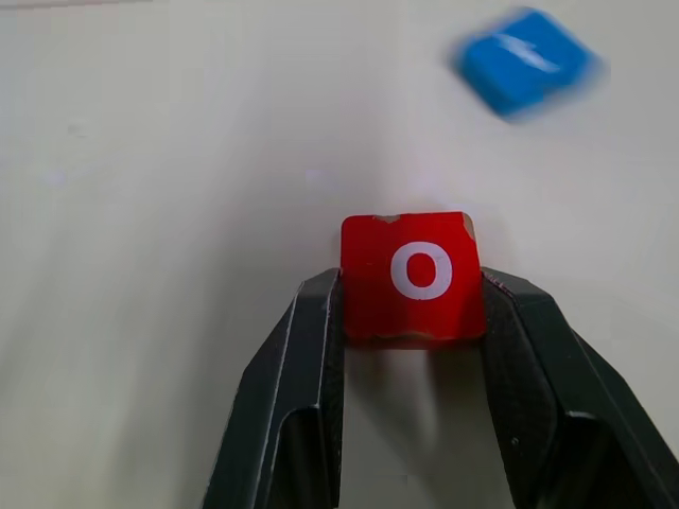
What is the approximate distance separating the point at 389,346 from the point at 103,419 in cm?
7.3

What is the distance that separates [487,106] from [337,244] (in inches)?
2.56

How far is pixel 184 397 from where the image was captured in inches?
4.06

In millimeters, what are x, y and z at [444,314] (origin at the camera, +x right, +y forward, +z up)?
(24, 91, -13)

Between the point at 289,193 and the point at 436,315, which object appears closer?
the point at 436,315

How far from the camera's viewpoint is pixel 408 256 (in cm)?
9.8

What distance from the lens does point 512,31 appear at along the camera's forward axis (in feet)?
0.42

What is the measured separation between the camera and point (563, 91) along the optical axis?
0.12 meters

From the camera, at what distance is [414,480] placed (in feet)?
0.29

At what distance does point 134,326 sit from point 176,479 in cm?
4.1

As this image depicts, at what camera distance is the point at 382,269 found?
0.10 meters

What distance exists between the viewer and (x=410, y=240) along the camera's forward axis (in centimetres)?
10.0

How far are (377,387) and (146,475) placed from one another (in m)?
0.06

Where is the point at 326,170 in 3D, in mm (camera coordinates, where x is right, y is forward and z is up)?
(-2, 128, 26)

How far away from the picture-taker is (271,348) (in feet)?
0.23

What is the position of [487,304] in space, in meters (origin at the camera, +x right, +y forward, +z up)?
(0.032, 0.088, -0.011)

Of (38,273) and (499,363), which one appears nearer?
(499,363)

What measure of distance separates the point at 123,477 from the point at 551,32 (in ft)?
0.55

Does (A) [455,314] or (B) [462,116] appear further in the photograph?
(B) [462,116]

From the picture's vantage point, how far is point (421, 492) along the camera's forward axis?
3.42 inches

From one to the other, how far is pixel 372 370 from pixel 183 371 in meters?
0.05
